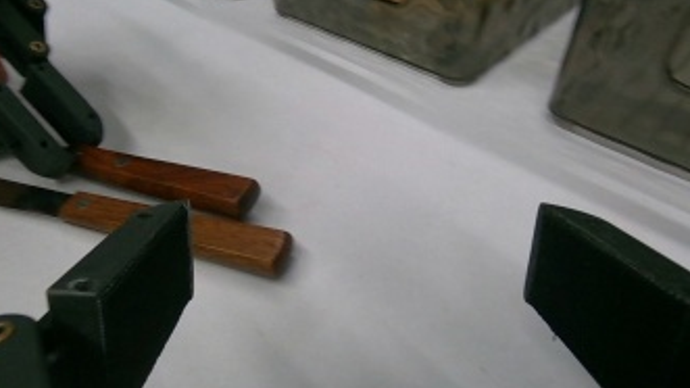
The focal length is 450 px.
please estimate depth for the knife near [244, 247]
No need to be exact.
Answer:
15cm
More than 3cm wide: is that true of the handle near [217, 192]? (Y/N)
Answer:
N
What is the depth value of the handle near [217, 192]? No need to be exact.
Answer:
17cm
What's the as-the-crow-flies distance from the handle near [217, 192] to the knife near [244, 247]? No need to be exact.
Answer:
3cm
